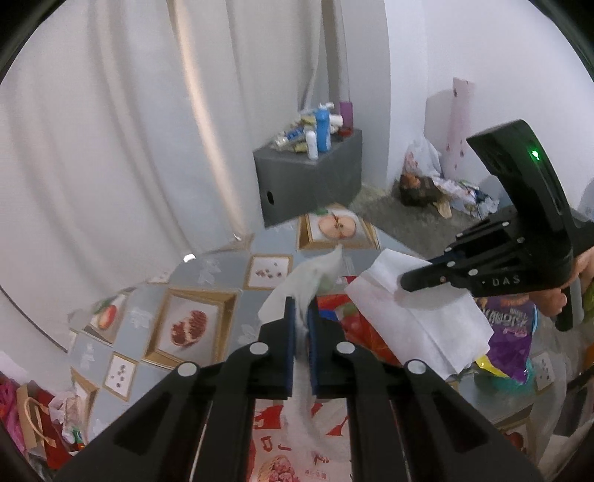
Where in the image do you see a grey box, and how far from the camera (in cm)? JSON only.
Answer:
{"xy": [311, 189], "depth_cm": 86.7}

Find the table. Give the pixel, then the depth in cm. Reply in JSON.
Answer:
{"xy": [208, 281], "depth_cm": 32.1}

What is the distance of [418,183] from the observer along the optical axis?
1123 millimetres

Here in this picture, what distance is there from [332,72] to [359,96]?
0.759 feet

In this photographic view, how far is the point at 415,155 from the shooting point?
1215mm

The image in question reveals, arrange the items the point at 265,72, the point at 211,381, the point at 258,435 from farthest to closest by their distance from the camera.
the point at 265,72
the point at 258,435
the point at 211,381

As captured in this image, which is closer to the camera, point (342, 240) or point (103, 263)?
point (342, 240)

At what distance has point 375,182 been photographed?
51.38 inches

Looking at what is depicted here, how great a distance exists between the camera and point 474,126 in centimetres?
92.6

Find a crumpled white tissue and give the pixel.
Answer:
(307, 277)

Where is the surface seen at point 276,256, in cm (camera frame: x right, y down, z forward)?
(-3.0, 1.2, 34.4)

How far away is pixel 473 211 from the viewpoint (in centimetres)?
102.8

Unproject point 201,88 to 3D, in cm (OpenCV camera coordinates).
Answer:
(-33.8, -56.6, 61.1)

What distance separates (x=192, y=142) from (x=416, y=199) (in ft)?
3.697

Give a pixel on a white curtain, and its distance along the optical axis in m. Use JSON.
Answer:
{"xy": [111, 149], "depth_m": 0.547}

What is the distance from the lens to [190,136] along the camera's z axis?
703 millimetres

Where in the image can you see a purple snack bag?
(508, 333)

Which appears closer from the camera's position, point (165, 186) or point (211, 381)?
point (211, 381)

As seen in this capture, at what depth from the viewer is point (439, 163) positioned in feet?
4.063

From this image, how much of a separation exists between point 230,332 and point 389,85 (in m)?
1.234

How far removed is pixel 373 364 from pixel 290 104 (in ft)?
3.995

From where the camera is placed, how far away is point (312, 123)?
0.891m
